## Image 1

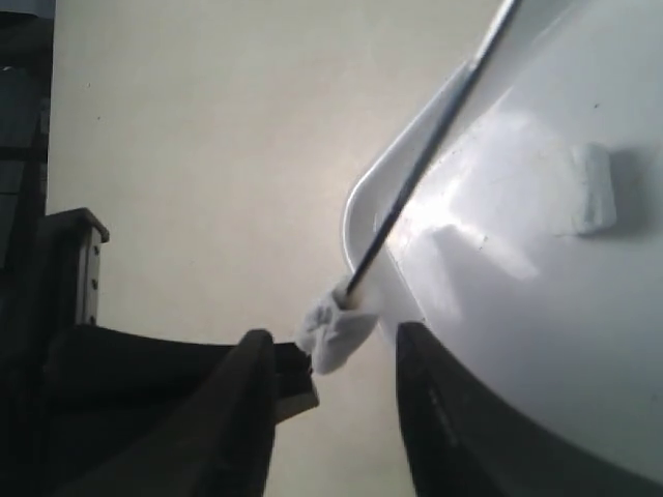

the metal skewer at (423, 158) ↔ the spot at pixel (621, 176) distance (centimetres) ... 7.9
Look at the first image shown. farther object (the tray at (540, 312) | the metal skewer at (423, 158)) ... metal skewer
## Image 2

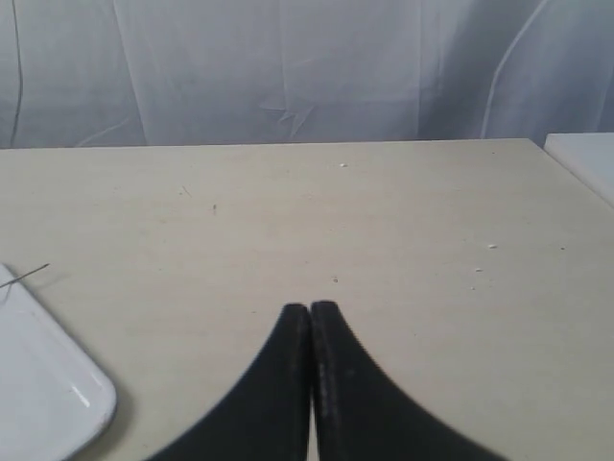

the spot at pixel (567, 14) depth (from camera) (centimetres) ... 71.0
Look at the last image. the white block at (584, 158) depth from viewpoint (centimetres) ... 61.5
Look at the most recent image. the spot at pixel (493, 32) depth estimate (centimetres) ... 72.5
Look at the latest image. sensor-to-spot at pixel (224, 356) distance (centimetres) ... 35.2
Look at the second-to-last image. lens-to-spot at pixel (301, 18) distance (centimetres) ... 29.2
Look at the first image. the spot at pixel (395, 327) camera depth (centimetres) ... 22.6
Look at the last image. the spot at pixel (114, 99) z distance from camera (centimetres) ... 80.4
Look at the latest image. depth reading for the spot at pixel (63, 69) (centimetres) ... 78.3
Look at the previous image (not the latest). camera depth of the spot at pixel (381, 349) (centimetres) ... 23.9
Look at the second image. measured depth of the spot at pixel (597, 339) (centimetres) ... 36.4
